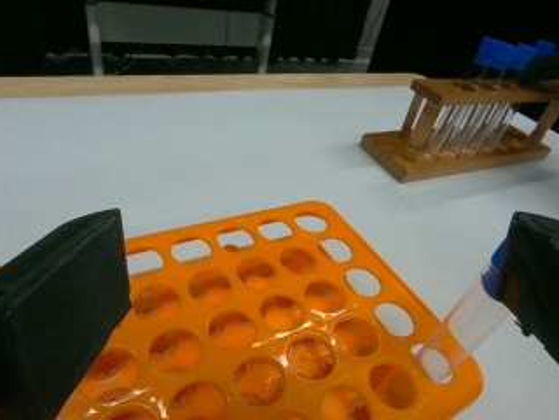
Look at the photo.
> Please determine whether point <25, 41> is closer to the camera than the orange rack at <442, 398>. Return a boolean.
False
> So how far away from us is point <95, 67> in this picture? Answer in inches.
60.4 in or so.
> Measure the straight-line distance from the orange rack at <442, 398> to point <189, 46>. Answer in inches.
It comes to 89.8 in.
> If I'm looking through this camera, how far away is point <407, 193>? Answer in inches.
Looks like 13.4 in.
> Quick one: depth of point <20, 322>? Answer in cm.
I'd say 5.5 cm.
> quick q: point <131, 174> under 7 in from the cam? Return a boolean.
False
